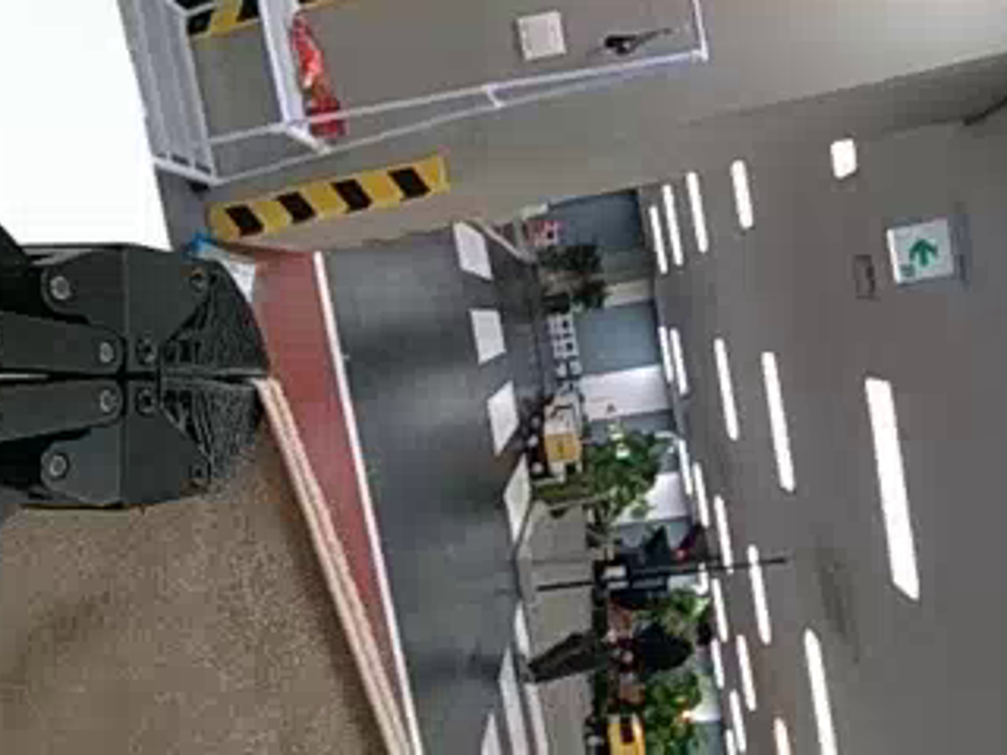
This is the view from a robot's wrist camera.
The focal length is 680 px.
**Would a ruler show the green sign as wider than 0.17 m?**
yes

